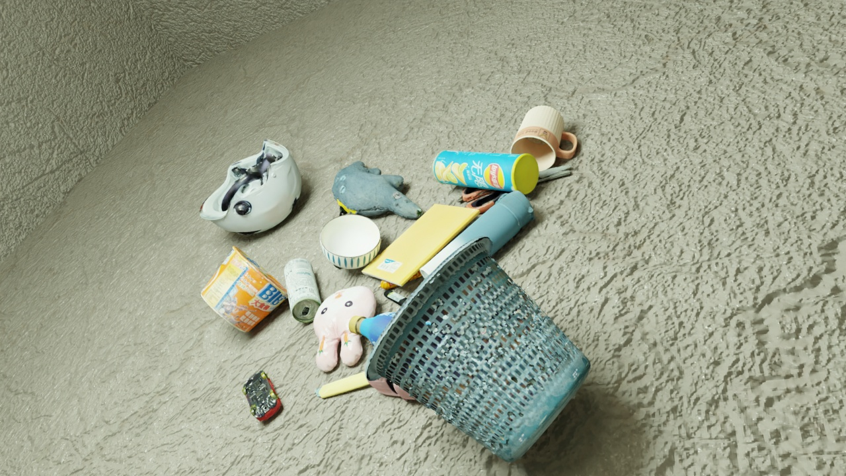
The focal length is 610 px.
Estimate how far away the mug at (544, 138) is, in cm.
114.3
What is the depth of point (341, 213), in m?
1.280
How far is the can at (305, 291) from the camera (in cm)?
117.4
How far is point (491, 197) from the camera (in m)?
1.117
